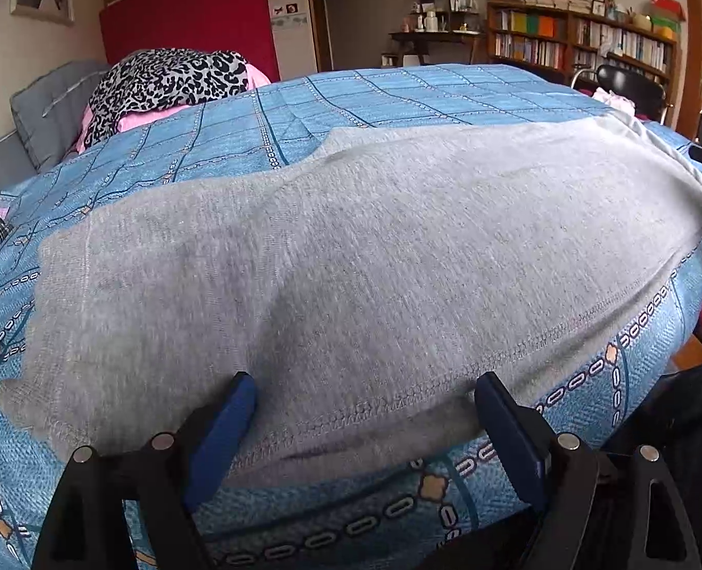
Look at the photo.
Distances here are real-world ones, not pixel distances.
The estimated distance from point (507, 327) to point (488, 278) is 3 cm.
Measured in 3D, the distance from point (329, 490) to point (202, 319) is 9 cm.
The z-distance from the camera to point (488, 278) is 14 cm.
Point (507, 327) is at a depth of 13 cm.
The 3D distance between point (554, 219) and point (446, 50) comes to 373 cm.
Between point (202, 319) and point (329, 490), the one closer to the camera is point (329, 490).
